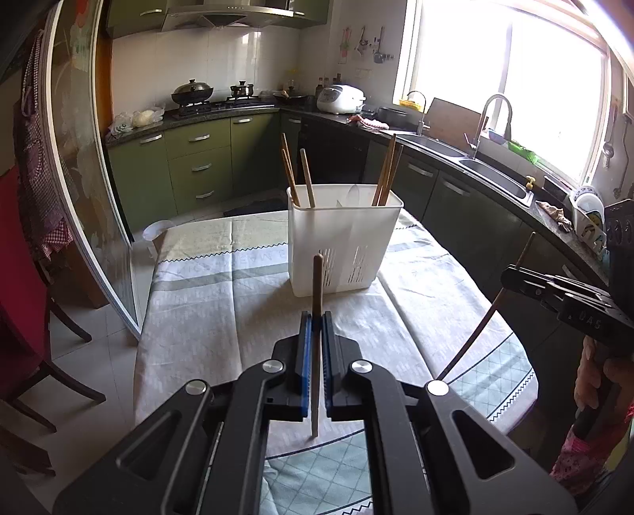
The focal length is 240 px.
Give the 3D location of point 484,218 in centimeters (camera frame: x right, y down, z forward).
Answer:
(66.0, -15.9, 77.4)

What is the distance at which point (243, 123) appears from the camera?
148.3cm

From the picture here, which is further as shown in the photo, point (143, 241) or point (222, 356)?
point (143, 241)

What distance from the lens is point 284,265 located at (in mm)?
424

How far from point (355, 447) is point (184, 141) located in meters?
1.733

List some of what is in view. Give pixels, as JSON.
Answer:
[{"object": "chopstick", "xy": [317, 277]}]

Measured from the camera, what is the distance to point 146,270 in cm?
129.3

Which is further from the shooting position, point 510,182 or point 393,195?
point 510,182

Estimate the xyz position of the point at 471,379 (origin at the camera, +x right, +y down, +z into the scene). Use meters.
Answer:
(0.231, 0.177, 0.274)

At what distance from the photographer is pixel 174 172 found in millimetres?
1399

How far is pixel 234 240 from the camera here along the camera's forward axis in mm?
463

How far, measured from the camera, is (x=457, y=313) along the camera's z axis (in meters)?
0.370

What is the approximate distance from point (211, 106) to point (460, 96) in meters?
1.786

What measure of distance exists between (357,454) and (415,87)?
6.450 ft

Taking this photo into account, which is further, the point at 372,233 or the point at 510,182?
the point at 510,182

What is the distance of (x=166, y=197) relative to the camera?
1.466m

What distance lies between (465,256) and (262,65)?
2.232 metres

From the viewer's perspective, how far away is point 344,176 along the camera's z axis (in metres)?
1.341
